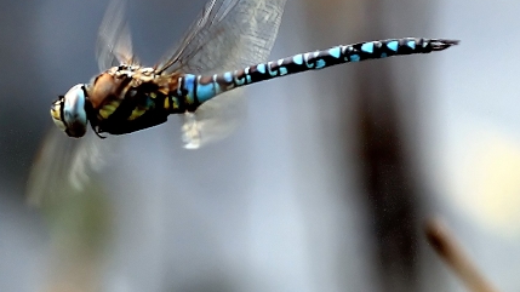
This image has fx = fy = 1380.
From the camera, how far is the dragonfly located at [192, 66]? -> Roughly 0.216 meters from the viewpoint.
